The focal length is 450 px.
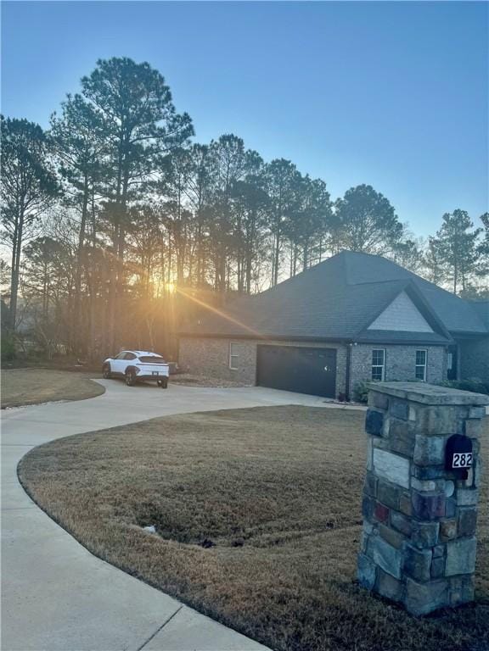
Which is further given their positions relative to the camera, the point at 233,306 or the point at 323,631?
the point at 233,306

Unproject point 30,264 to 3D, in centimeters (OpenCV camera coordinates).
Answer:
(-1350, -389, 2848)

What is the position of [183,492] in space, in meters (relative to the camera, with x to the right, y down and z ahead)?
(-0.74, 2.02, 5.46)

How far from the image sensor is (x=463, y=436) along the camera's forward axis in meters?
3.02

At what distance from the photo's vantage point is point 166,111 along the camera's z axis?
25.9 meters

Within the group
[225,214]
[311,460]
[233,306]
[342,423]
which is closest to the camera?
[311,460]

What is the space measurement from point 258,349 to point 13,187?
1741 centimetres

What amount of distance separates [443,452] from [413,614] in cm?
104

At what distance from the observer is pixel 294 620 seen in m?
2.78

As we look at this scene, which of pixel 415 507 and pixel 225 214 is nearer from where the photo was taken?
pixel 415 507

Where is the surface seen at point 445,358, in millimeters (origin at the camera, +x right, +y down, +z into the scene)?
(8783, 1467, 19703)

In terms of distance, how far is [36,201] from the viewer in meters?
26.4

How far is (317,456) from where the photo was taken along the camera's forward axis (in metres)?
7.42

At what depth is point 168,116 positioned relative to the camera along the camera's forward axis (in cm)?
2592

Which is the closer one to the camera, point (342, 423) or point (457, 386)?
point (342, 423)

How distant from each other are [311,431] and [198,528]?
5.64m

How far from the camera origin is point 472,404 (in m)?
3.02

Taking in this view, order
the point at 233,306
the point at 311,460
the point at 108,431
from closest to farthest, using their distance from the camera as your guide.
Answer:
1. the point at 311,460
2. the point at 108,431
3. the point at 233,306

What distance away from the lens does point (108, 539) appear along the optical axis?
12.9 feet

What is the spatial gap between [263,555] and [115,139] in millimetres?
25690

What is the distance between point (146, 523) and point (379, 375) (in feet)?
47.1

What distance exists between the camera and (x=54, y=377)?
19484 millimetres

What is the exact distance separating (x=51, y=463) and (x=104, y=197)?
21514 millimetres
